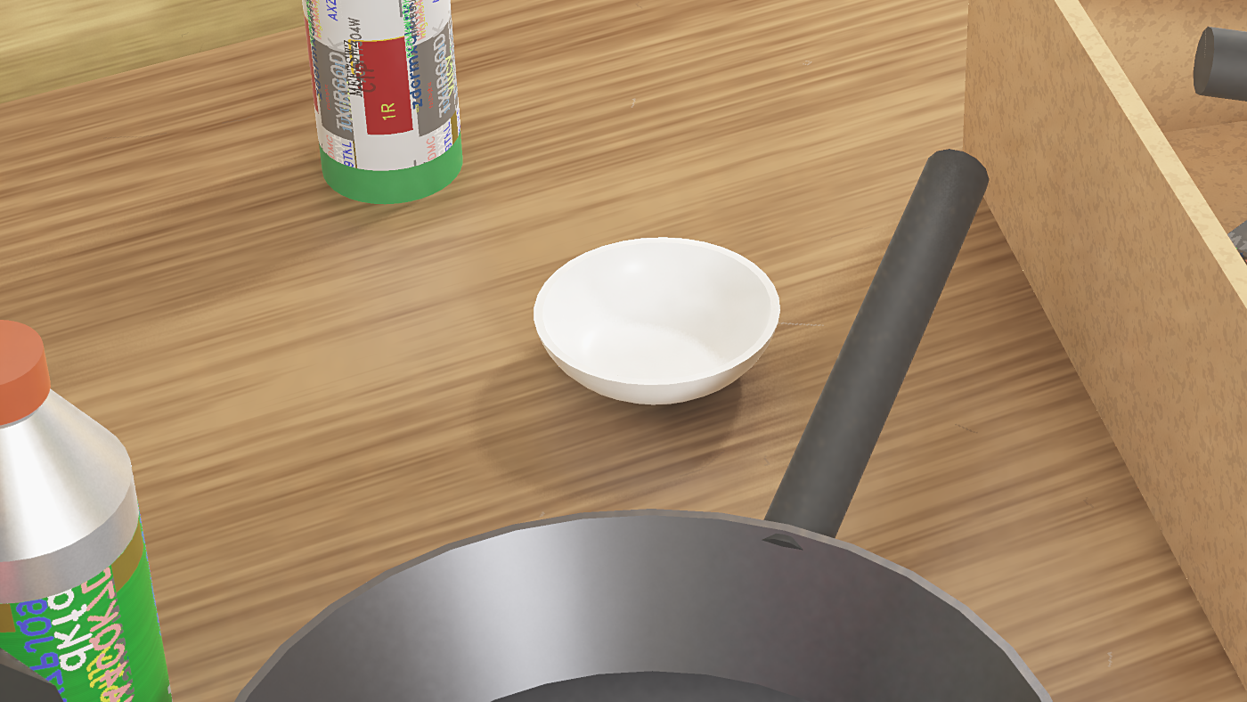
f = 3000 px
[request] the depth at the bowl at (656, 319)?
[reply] The estimated depth of the bowl at (656, 319) from the camera is 104.1 centimeters.
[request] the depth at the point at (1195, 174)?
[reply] The estimated depth of the point at (1195, 174) from the camera is 110.2 centimeters.
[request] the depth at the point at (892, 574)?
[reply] The estimated depth of the point at (892, 574) from the camera is 87.3 centimeters.
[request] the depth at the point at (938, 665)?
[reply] The estimated depth of the point at (938, 665) from the camera is 86.2 centimeters.
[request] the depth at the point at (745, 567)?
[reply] The estimated depth of the point at (745, 567) from the camera is 89.3 centimeters.
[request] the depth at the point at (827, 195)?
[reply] The estimated depth of the point at (827, 195) from the camera is 110.5 centimeters.
